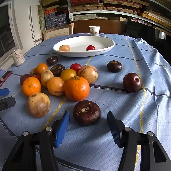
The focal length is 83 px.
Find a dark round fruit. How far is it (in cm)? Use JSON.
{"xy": [87, 112], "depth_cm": 11.6}
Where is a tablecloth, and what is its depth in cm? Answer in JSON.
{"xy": [115, 97], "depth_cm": 15.6}
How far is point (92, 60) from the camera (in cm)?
25.2
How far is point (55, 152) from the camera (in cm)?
8.6
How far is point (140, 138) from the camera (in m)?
0.061
